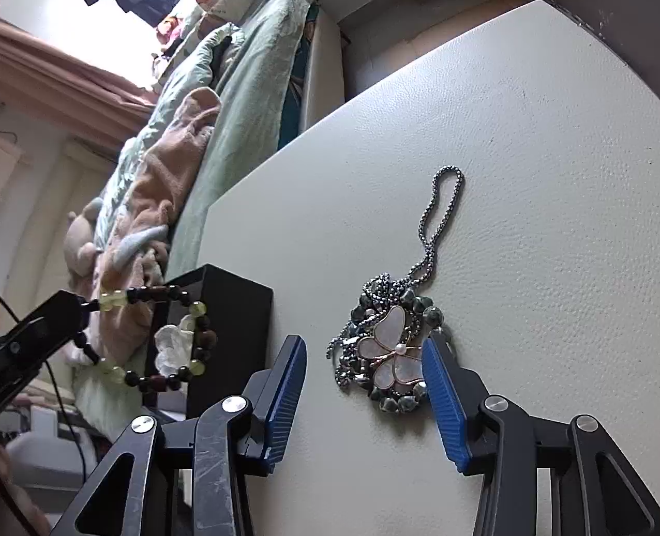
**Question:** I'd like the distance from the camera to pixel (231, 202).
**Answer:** Close to 35 cm.

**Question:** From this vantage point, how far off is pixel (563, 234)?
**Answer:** The camera is 11 cm from pixel (563, 234).

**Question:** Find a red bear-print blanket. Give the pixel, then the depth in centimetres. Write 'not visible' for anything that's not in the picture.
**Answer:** not visible

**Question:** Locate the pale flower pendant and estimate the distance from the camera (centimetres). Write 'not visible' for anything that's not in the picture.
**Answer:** (392, 350), 15 cm

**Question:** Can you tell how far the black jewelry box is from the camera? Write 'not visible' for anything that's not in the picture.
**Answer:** Depth: 21 cm.

